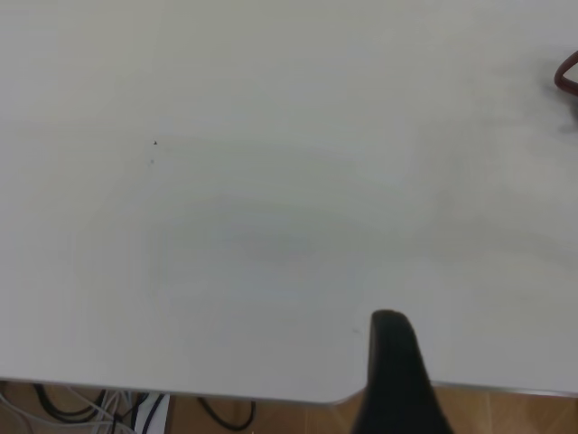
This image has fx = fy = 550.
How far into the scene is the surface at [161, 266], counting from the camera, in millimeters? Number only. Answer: 505
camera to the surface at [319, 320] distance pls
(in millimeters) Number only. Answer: 487
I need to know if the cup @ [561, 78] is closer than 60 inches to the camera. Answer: Yes
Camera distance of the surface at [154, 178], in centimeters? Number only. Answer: 54.7
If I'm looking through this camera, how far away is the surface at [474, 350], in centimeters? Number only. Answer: 48.1
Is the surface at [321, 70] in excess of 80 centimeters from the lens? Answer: No
